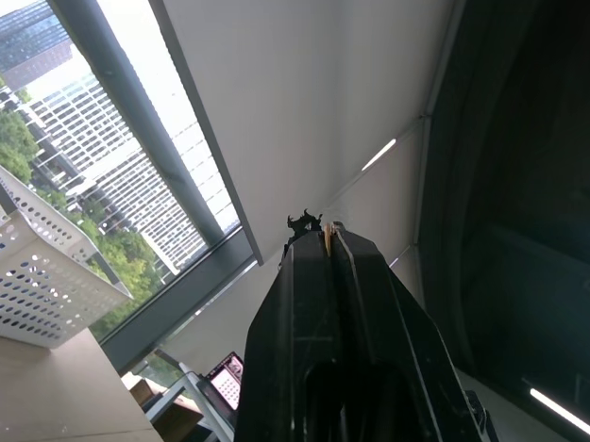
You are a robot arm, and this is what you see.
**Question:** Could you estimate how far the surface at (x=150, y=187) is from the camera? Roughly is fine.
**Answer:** Looks like 141 centimeters.

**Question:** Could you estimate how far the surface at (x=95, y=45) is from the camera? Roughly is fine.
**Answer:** Looks like 92 centimeters.

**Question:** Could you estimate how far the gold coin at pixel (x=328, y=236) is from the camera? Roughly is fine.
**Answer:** Looks like 9 centimeters.

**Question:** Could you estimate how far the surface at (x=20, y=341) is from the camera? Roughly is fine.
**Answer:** Looks like 44 centimeters.

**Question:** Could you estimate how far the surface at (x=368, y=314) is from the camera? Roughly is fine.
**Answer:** Looks like 6 centimeters.

